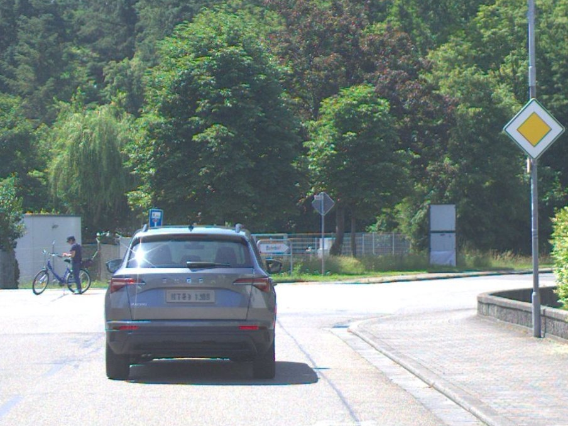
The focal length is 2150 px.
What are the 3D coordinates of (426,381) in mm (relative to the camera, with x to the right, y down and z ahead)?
(1502, 1763, 22719)

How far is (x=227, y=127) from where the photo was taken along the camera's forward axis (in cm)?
7549

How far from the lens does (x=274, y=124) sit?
7797 cm

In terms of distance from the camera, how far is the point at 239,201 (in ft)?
247

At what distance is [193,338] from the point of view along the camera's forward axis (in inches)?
839

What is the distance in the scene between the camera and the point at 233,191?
76009 millimetres

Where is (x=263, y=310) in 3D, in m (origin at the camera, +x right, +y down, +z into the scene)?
(-0.20, 0.97, 21.41)

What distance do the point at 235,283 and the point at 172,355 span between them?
1237 mm

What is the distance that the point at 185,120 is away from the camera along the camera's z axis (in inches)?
2990

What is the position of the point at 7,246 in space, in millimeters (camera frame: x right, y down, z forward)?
(-9395, 1130, 72918)

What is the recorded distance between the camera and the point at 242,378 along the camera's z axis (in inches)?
891

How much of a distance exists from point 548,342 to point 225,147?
47.6 m

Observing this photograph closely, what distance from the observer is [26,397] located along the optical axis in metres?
20.0

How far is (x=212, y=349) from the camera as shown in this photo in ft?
70.6
